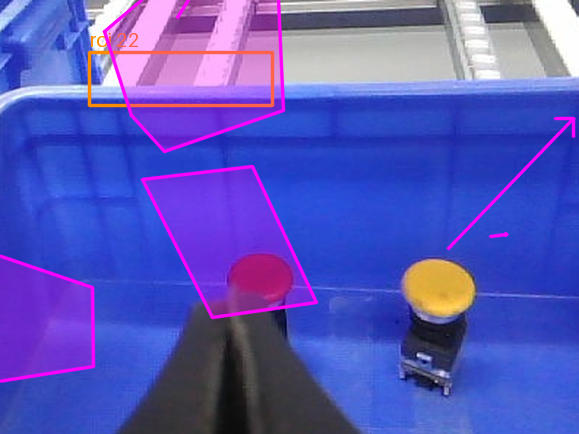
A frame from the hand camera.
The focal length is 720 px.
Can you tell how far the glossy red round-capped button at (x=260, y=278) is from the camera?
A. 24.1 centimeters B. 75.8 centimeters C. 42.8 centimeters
C.

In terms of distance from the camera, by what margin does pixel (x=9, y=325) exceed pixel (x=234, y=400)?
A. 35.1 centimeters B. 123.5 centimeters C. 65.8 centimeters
A.

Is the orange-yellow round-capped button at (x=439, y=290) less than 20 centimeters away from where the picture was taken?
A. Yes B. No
B.

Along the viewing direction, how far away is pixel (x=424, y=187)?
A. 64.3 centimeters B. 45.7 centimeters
B.

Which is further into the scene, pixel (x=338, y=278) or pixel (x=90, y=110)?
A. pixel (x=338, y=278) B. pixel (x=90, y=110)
A.

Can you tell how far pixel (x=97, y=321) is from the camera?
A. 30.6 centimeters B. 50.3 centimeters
B.

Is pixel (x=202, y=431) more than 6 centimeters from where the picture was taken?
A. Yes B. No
A.

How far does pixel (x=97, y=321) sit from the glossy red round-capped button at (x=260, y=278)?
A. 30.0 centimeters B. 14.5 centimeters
B.

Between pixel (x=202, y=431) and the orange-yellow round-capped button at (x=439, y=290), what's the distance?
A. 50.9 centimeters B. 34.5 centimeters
B.

